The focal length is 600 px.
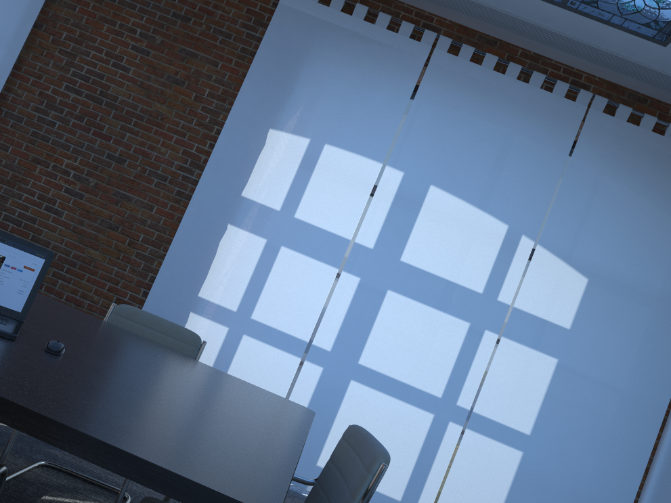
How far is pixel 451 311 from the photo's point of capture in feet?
15.3

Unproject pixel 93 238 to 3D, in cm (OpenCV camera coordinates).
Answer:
(-196, -10, 486)

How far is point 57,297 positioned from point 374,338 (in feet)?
8.39

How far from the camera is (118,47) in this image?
5088 mm

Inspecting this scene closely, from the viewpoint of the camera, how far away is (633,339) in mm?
4622

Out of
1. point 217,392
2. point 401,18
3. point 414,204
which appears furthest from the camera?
point 401,18

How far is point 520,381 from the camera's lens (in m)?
4.58

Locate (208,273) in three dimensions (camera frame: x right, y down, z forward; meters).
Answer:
(-1.00, 0.18, 4.73)

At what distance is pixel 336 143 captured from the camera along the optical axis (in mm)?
4869

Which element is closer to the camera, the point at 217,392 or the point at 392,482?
the point at 217,392

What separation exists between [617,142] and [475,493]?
297 cm

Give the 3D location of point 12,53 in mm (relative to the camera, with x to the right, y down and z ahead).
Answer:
(-2672, -1633, 5012)

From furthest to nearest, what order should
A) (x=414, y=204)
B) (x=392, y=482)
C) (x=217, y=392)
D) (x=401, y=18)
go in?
(x=401, y=18) > (x=414, y=204) > (x=392, y=482) > (x=217, y=392)

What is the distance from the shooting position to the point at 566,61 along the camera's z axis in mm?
5011

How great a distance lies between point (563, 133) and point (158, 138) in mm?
3287

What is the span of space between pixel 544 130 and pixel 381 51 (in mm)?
1464

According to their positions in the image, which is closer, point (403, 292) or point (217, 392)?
point (217, 392)

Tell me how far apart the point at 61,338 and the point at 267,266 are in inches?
103

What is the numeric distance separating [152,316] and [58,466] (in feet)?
2.96

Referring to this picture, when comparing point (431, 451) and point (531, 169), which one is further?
point (531, 169)

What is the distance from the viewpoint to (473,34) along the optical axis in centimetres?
510

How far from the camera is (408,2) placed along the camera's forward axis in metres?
5.12

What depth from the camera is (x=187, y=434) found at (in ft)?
5.20
